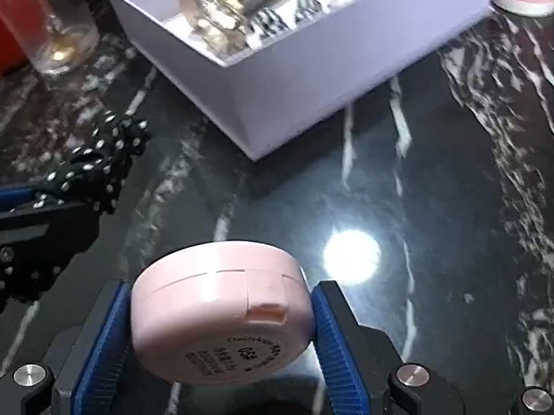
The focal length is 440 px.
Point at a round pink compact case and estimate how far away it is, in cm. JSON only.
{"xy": [221, 320], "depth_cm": 9.4}
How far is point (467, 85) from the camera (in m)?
0.22
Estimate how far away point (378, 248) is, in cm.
17.4
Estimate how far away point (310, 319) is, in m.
0.10
